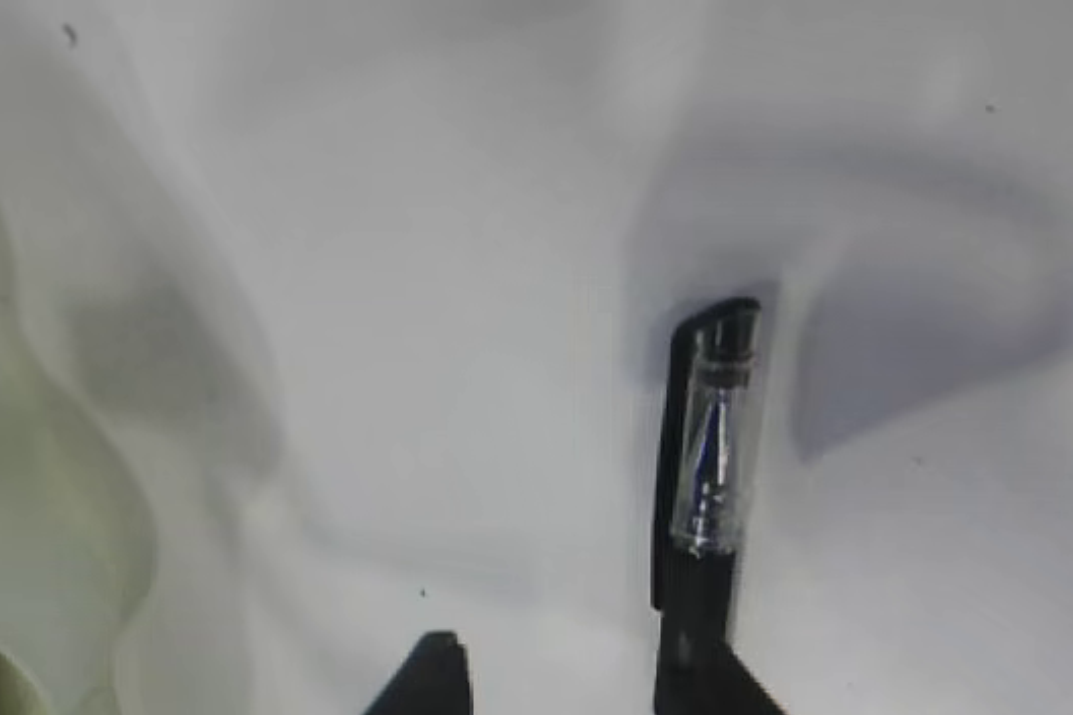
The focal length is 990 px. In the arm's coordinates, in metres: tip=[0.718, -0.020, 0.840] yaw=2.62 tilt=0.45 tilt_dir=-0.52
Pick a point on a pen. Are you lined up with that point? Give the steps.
Pen: pixel (704, 458)
Spot straight below the gripper: (659, 520)
Gap right in the image ≈ 0.005 m
Gap up in the image ≈ 0.011 m
Image right, in the arm's axes = (cos(yaw), sin(yaw)) = (cos(2.62), sin(2.62)) = (-0.867, 0.498)
Image up, in the arm's axes = (-sin(yaw), cos(yaw)) = (-0.498, -0.867)
Move = gap right × image right + gap up × image up = 0.005 × (-0.867, 0.498) + 0.011 × (-0.498, -0.867) = (-0.010, -0.007) m
Target = tip + move = (0.718, -0.020) + (-0.010, -0.007) = (0.708, -0.027) m
Length of the move = √((-0.010)² + (-0.007)²) = 0.012 m
Lined up (within 0.02 m)? 0.012 < 0.02, so yes
